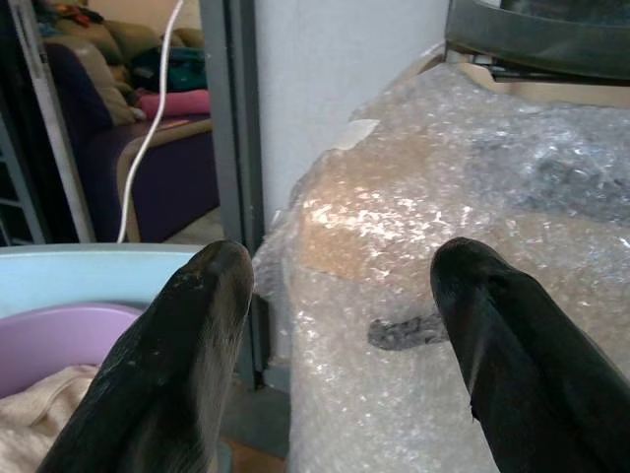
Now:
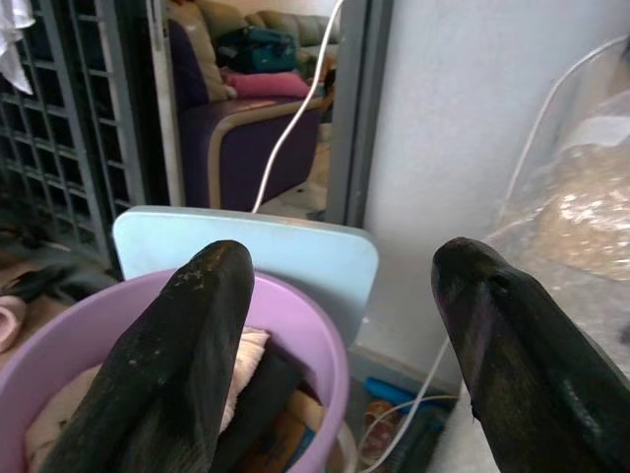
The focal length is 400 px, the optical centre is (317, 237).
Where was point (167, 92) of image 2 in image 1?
[57, 120]
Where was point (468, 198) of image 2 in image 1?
hidden
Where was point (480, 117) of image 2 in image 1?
hidden
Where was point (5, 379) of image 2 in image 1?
out of view
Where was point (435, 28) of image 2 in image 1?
[297, 38]
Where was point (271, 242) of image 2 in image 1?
[129, 272]
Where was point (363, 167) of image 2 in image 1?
[253, 180]
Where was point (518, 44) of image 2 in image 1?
[374, 49]
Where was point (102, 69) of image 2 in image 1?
out of view
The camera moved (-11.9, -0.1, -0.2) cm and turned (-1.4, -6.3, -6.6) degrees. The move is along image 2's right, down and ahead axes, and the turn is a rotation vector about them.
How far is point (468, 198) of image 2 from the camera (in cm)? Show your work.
Match in image 1: hidden, so can't triangulate
Depth by eye ≈ 76.6 cm
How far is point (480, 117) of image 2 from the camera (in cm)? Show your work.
Match in image 1: hidden, so can't triangulate
Depth by eye ≈ 69.5 cm
